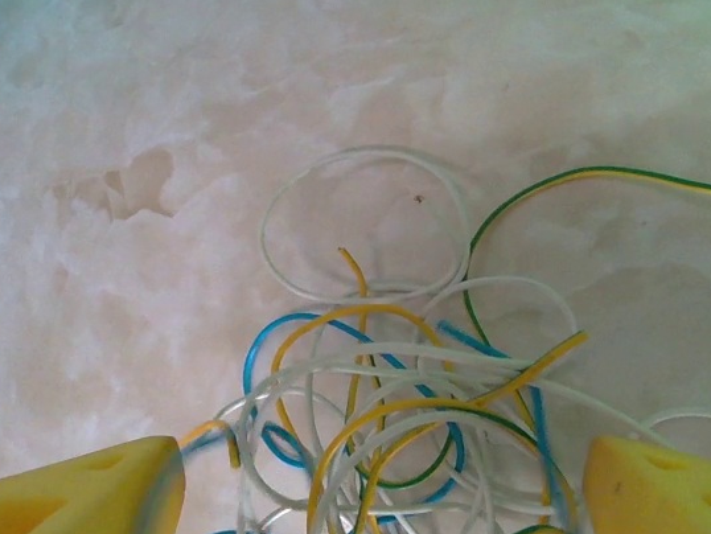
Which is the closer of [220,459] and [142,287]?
[220,459]

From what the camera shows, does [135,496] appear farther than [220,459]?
No

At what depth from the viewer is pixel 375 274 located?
0.482 feet

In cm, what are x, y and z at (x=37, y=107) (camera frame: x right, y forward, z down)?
(-14.8, 24.9, -7.5)

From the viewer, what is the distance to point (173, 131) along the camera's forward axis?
198mm

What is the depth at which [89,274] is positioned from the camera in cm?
21.4

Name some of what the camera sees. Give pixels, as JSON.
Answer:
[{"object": "cables", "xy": [395, 394]}]

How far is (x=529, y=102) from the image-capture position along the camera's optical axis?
0.13 metres

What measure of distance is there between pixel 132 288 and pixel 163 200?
0.04m

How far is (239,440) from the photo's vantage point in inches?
6.51

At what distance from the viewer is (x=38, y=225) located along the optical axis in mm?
237

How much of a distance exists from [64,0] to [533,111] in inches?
9.13

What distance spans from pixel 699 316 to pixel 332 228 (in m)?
0.10

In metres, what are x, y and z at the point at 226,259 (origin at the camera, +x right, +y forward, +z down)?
(-0.043, 0.176, -0.002)

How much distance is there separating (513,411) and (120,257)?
0.16 meters

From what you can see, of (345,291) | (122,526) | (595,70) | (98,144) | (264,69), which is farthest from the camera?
(98,144)

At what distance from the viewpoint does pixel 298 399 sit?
6.14 inches

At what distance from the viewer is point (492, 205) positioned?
132 mm
